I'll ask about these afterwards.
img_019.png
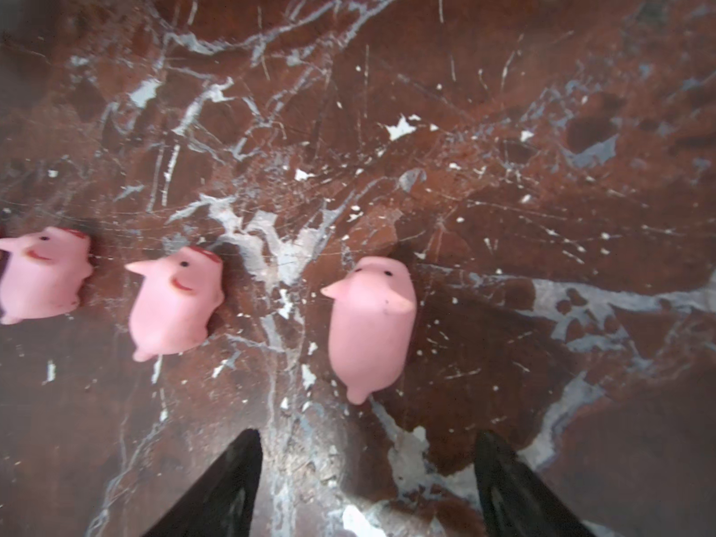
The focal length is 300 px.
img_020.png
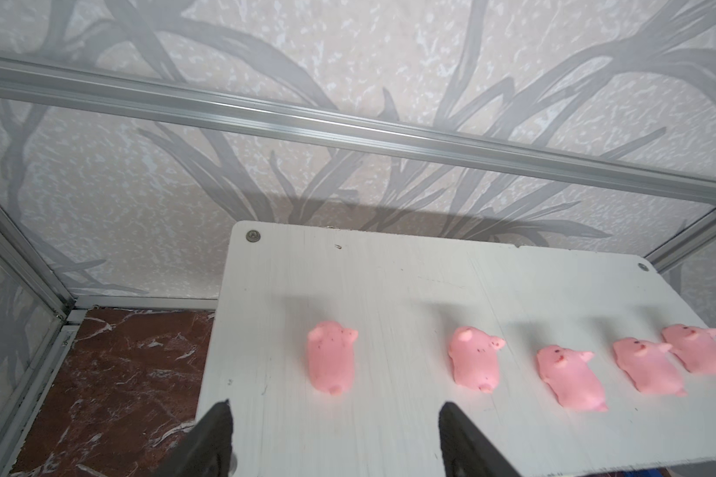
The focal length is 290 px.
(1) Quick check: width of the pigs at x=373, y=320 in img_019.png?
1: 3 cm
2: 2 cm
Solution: 1: 3 cm
